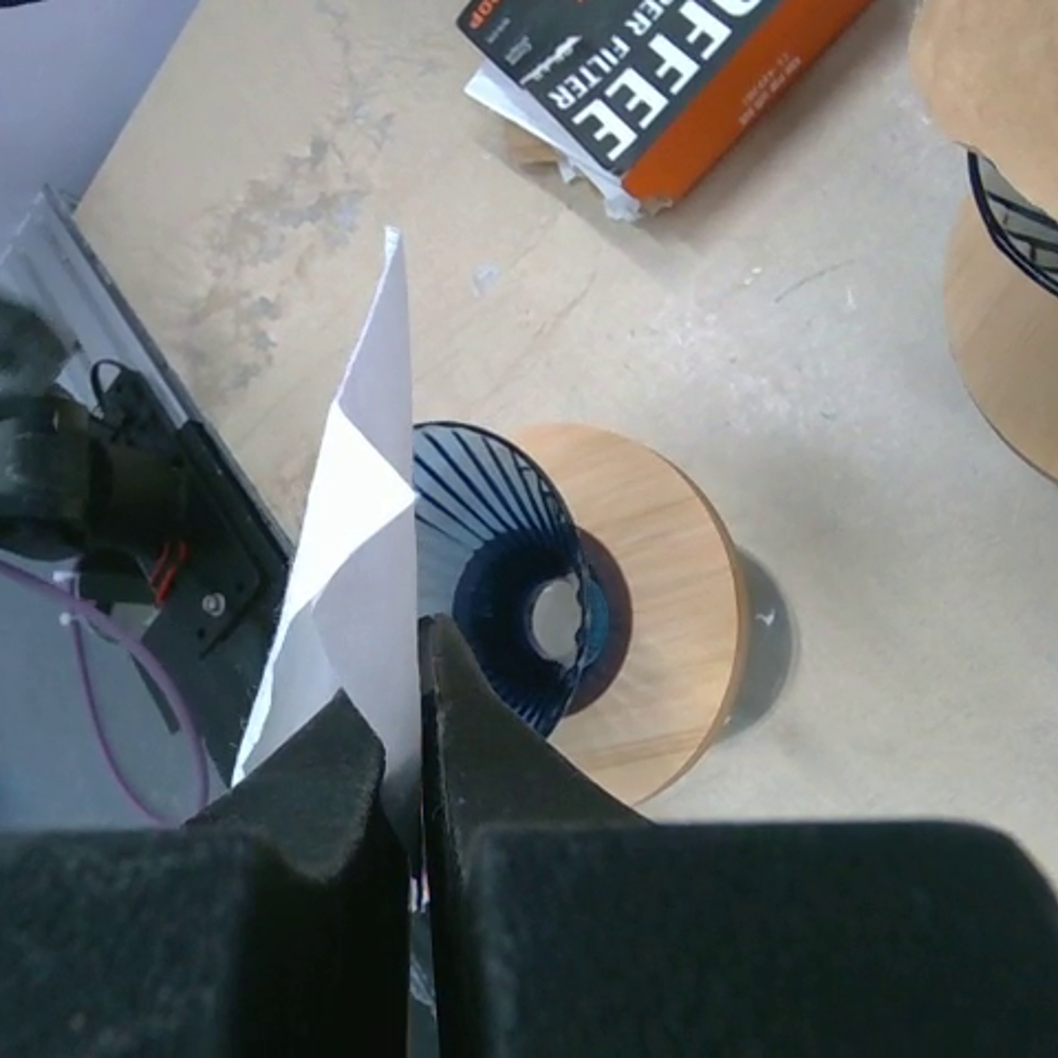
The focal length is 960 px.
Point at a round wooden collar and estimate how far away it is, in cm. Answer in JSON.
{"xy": [633, 739], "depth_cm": 27.4}
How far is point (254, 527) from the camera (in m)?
0.556
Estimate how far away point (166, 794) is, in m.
0.587
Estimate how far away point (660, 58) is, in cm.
38.5
